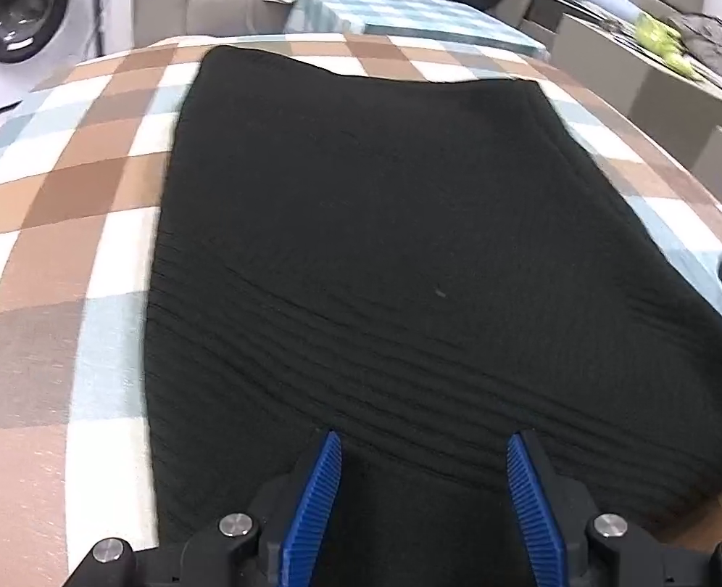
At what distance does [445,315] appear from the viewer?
0.191 meters

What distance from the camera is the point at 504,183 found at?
0.886 ft

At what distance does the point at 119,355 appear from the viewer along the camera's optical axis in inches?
7.31

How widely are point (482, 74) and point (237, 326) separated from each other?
510 mm

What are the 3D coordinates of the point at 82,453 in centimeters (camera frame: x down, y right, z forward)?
(6.2, -11.8, 15.0)

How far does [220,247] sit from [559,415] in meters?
0.167

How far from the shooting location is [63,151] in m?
0.299

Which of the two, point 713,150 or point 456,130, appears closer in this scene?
point 456,130

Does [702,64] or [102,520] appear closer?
[102,520]

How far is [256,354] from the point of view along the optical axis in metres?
0.168

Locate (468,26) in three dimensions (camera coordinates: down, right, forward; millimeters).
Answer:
(-852, 307, 1207)

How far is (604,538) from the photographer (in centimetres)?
6.3

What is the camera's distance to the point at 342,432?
0.497 ft

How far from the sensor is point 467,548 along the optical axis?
0.125m

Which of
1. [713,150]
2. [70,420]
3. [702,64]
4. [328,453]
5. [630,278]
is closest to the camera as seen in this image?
[328,453]

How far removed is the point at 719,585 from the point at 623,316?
0.585ft

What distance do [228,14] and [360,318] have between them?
169.8 centimetres

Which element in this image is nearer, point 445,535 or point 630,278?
point 445,535

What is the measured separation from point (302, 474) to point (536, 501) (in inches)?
2.11

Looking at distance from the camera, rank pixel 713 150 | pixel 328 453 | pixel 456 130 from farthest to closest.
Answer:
pixel 713 150 → pixel 456 130 → pixel 328 453

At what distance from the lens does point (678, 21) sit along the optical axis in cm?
195.8

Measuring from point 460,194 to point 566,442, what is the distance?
0.516 feet

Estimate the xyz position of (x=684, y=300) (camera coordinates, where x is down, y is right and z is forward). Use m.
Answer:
(0.001, 0.181, 0.204)
